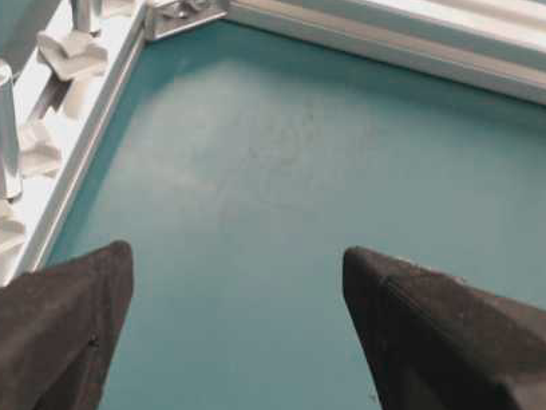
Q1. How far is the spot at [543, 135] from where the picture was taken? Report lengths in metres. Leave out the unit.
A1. 0.370

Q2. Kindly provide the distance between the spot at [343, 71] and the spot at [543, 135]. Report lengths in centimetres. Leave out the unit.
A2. 8.9

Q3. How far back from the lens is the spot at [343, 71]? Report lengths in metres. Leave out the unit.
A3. 0.371

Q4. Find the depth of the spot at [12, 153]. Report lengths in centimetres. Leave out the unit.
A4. 25.0

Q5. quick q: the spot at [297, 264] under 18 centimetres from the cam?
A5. no

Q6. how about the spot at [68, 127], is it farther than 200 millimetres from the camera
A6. yes

